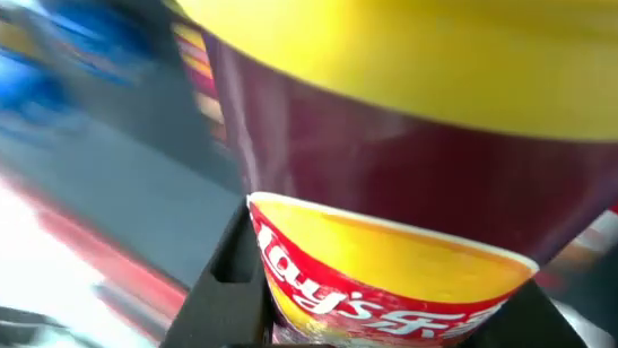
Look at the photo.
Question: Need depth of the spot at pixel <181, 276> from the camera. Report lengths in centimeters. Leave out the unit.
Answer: 41.1

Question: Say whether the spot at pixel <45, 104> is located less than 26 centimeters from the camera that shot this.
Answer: No.

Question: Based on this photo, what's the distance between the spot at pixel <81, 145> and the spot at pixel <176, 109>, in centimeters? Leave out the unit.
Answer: 14.9

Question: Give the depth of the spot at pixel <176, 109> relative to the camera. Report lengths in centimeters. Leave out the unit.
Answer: 60.2

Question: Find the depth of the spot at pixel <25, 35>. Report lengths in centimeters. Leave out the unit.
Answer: 65.7

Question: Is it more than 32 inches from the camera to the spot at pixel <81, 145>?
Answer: No.

